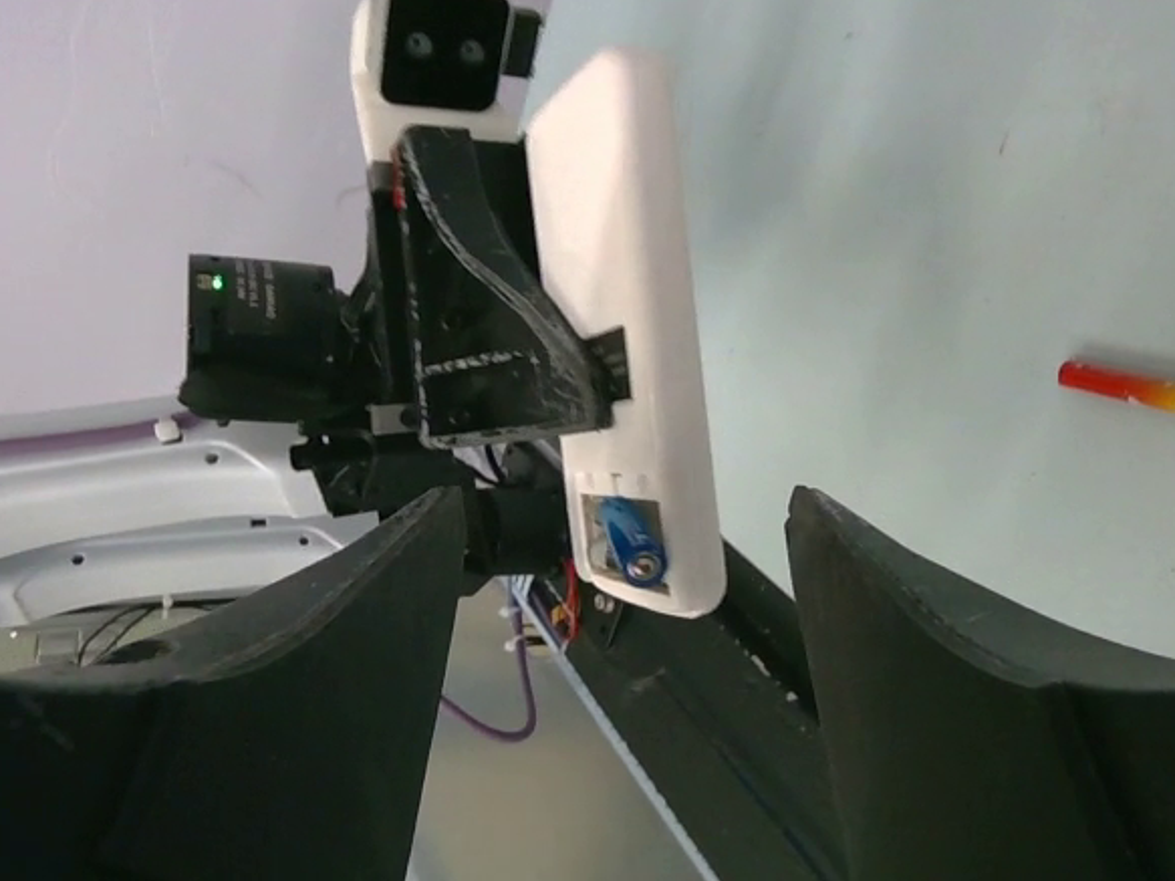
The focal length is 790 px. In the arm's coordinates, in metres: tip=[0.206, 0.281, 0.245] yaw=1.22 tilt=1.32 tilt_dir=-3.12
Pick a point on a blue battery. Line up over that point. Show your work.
Blue battery: pixel (637, 551)
Spot straight below the gripper: (1150, 542)
Error right in the image ≈ -0.031 m
Error up in the image ≈ -0.007 m
Image right, in the arm's axes = (cos(yaw), sin(yaw)) = (cos(1.22), sin(1.22)) = (0.344, 0.939)
Image up, in the arm's axes = (-sin(yaw), cos(yaw)) = (-0.939, 0.344)
Move = error right · image right + error up · image up = -0.031 · (0.344, 0.939) + (-0.007) · (-0.939, 0.344) = (-0.004, -0.032) m
New position = tip + move = (0.206, 0.281) + (-0.004, -0.032) = (0.202, 0.249) m
Length of the move = √((-0.004)² + (-0.032)²) = 0.032 m
Lined up before moving (within 0.02 m)? 0.032 ≥ 0.02, so no
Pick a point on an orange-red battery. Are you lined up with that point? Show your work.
Orange-red battery: pixel (1157, 394)
Spot straight below the gripper: (1150, 542)
Error right in the image ≈ 0.014 m
Error up in the image ≈ 0.050 m
Image right, in the arm's axes = (cos(yaw), sin(yaw)) = (cos(1.22), sin(1.22)) = (0.344, 0.939)
Image up, in the arm's axes = (-sin(yaw), cos(yaw)) = (-0.939, 0.344)
Move = error right · image right + error up · image up = 0.014 · (0.344, 0.939) + 0.050 · (-0.939, 0.344) = (-0.042, 0.030) m
New position = tip + move = (0.206, 0.281) + (-0.042, 0.030) = (0.164, 0.311) m
Length of the move = √((-0.042)² + 0.030²) = 0.052 m
Lined up (within 0.02 m)? 0.052 ≥ 0.02, so no
